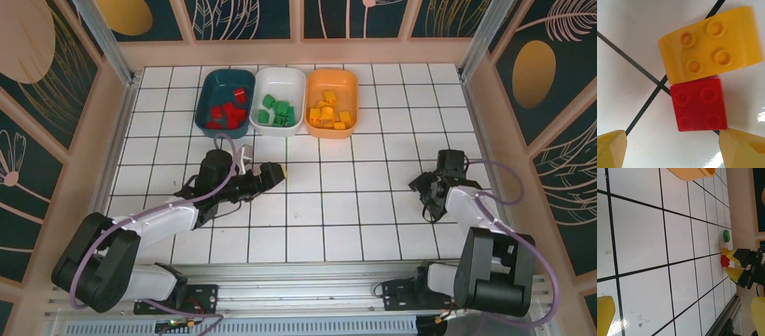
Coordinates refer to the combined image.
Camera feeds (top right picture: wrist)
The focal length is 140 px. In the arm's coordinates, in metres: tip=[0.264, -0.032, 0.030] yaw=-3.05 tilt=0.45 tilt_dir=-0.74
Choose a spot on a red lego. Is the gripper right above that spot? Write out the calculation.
Red lego: at (699, 103)
Spot straight below the gripper: (679, 124)
Offset right in the picture: about 0.017 m
Offset up in the picture: about 0.025 m
Picture right, in the arm's axes = (cos(yaw), sin(yaw)) = (cos(-3.05), sin(-3.05)) = (-0.996, -0.091)
Picture up, in the arm's axes = (-sin(yaw), cos(yaw)) = (0.091, -0.996)
Move = offset right * picture right + offset up * picture up = 0.017 * (-0.996, -0.091) + 0.025 * (0.091, -0.996) = (-0.015, -0.026) m
New position = tip + move = (0.264, -0.032) + (-0.015, -0.026) = (0.249, -0.058) m
Distance to move = sqrt((-0.015)^2 + (-0.026)^2) = 0.030 m
Lined up (within 0.02 m)? 0.030 >= 0.02, so no
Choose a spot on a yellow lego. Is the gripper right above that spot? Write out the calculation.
Yellow lego: at (711, 44)
Spot straight below the gripper: (679, 124)
Offset right in the picture: about 0.024 m
Offset up in the picture: about 0.059 m
Picture right, in the arm's axes = (cos(yaw), sin(yaw)) = (cos(-3.05), sin(-3.05)) = (-0.996, -0.091)
Picture up, in the arm's axes = (-sin(yaw), cos(yaw)) = (0.091, -0.996)
Move = offset right * picture right + offset up * picture up = 0.024 * (-0.996, -0.091) + 0.059 * (0.091, -0.996) = (-0.019, -0.061) m
New position = tip + move = (0.264, -0.032) + (-0.019, -0.061) = (0.245, -0.093) m
Distance to move = sqrt((-0.019)^2 + (-0.061)^2) = 0.064 m
Lined up (within 0.02 m)? 0.064 >= 0.02, so no
